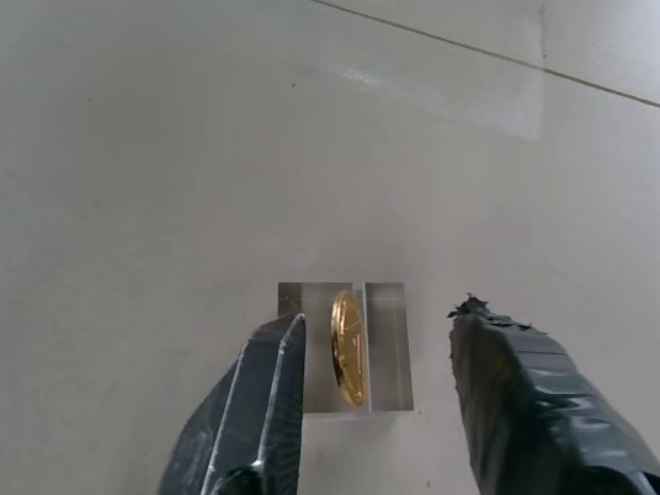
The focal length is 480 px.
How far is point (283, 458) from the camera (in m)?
0.070
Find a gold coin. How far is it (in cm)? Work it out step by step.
Pixel: (346, 313)
Endpoints: (346, 291), (350, 403)
Apparent size = sqrt((350 - 346)^2 + (403 - 291)^2) = 112 px
Actual size: about 3.0 cm
Distance from the camera = focal length * actual size / apparent size = 480 * 3.0 / 112 = 12.9 cm
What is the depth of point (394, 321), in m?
0.138
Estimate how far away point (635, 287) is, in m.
0.156
